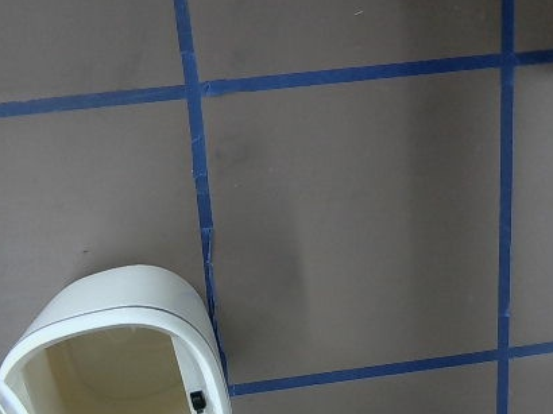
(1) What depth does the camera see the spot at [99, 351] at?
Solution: About 46.5 centimeters
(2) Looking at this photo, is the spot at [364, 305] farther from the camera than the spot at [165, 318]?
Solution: Yes
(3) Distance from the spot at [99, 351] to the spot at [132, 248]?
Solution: About 8.4 centimeters
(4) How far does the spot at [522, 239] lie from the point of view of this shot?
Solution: About 50.4 centimeters
